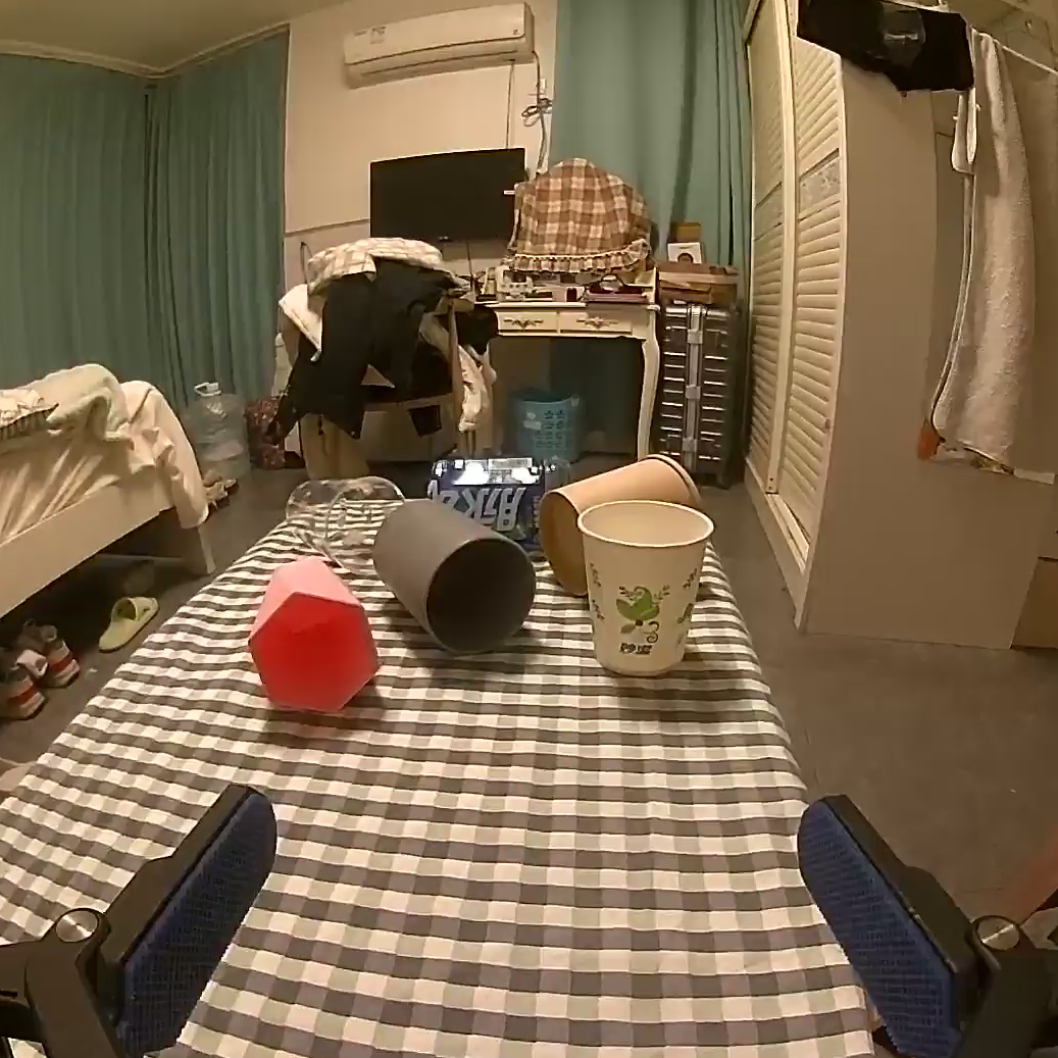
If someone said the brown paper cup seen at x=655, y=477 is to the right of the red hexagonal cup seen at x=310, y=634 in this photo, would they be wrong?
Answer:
no
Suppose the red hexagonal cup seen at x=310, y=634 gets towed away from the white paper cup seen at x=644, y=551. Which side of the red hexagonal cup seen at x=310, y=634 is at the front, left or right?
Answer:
left
